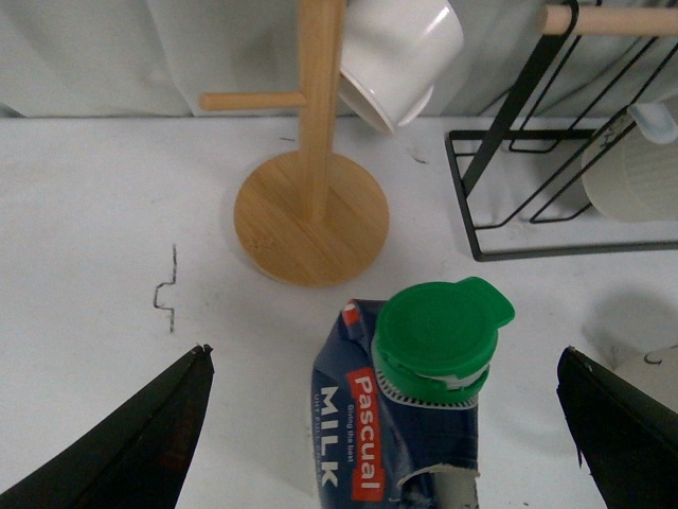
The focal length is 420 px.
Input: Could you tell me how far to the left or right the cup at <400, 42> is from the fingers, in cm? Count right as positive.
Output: +2.4
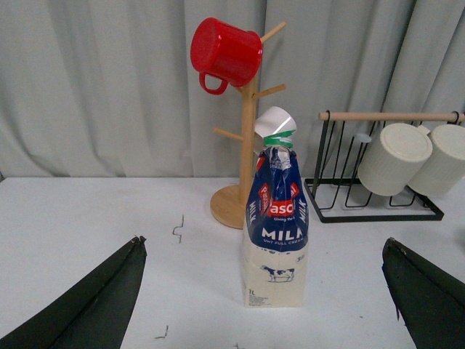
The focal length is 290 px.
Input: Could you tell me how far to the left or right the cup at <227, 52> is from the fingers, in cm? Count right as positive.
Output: -1.5
